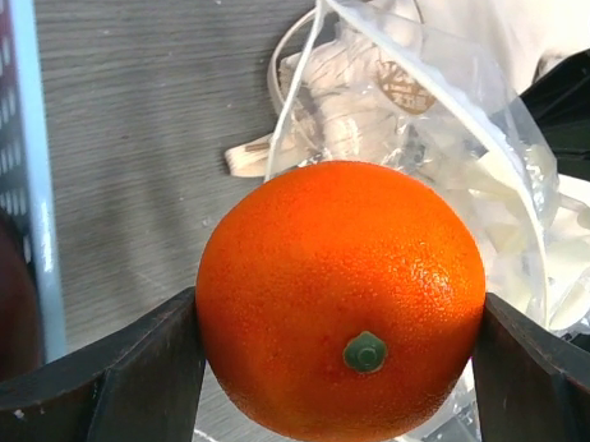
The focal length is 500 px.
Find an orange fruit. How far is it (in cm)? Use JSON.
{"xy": [340, 285], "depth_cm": 10.9}
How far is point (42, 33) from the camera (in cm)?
21.2
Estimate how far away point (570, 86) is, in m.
0.26
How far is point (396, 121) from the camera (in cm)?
27.8
